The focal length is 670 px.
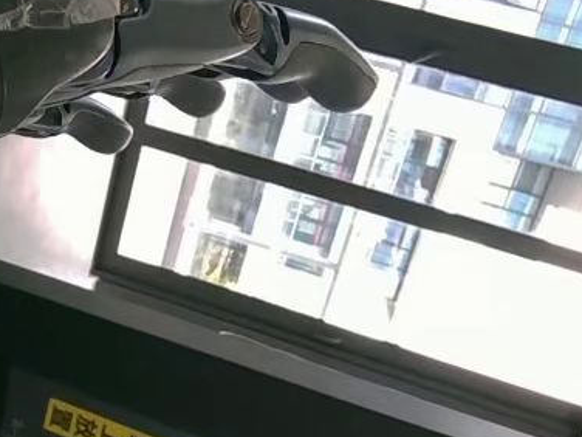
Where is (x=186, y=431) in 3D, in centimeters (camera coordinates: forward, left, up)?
(33.8, 5.5, -11.2)

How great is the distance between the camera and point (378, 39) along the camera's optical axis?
211.8 cm

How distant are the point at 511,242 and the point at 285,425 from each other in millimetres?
1930

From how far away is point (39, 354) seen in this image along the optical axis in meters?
0.344

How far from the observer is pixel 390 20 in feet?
6.916

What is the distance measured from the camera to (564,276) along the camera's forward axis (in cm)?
212.5

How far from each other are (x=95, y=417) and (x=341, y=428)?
13.1 centimetres

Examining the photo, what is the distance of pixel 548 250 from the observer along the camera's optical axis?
211.5 centimetres

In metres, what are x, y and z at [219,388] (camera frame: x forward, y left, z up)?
(0.334, 0.037, -0.087)

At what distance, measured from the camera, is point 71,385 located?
13.51 inches

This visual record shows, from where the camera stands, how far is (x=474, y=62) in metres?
2.076

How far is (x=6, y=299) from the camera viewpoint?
34.3cm

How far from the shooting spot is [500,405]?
84.40 inches

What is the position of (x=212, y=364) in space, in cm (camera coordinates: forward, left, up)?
(33.3, 4.0, -7.5)
